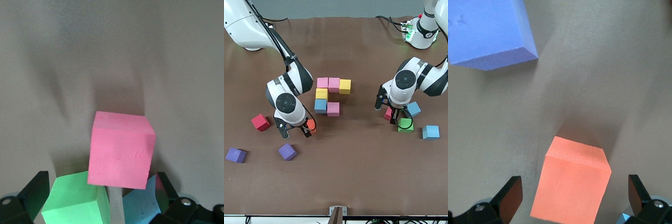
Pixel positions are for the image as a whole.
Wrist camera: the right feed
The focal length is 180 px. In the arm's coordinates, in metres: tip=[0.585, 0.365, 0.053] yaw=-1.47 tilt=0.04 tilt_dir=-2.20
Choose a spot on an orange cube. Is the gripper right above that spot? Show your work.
Orange cube: at (571, 186)
Going straight down, the gripper lands at: (575, 178)
Gap right in the picture: about -0.004 m
Gap up in the picture: about -0.007 m
Picture right, in the arm's axes = (cos(yaw), sin(yaw)) = (cos(-1.47), sin(-1.47)) = (0.101, -0.995)
Picture up, in the arm's axes = (-sin(yaw), cos(yaw)) = (0.995, 0.101)
Move = gap right * picture right + gap up * picture up = -0.004 * (0.101, -0.995) + (-0.007) * (0.995, 0.101) = (-0.007, 0.003) m
New position = tip + move = (0.585, 0.365) + (-0.007, 0.003) = (0.578, 0.368) m
Distance to move = sqrt((-0.007)^2 + 0.003^2) = 0.008 m
Lined up (within 0.02 m)? 0.008 < 0.02, so yes
